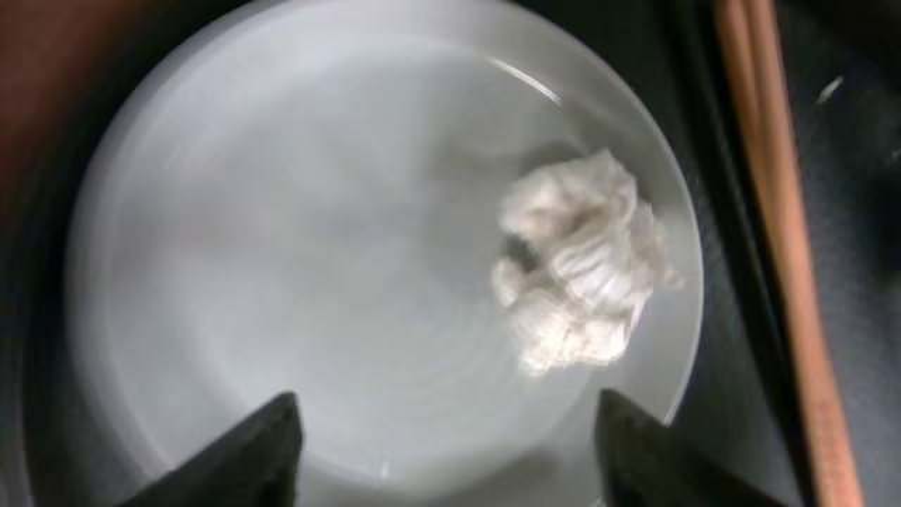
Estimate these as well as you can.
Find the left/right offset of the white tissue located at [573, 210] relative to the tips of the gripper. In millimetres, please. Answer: 42 mm to the right, approximately.
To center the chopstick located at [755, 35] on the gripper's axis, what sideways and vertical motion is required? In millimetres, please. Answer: It's 94 mm to the right and 71 mm up.
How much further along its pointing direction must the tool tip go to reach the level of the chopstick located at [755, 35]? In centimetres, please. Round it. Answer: The chopstick located at [755, 35] is 8 cm ahead.
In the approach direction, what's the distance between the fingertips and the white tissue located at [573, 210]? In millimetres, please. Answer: 73 mm.
